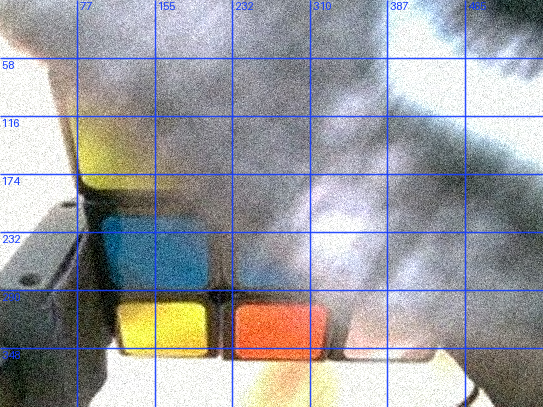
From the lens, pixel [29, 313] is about 6.7 centimeters away.
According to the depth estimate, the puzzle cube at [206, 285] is 8.6 centimeters from the camera.
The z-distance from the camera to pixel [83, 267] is 7.9 centimeters.
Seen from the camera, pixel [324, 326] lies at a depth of 9.1 centimeters.
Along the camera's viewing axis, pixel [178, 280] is 8.5 centimeters out.
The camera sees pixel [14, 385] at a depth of 6.7 centimeters.
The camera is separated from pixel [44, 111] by 21.6 centimeters.
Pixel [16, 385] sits 6.8 centimeters from the camera.
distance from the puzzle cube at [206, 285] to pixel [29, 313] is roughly 2.8 centimeters
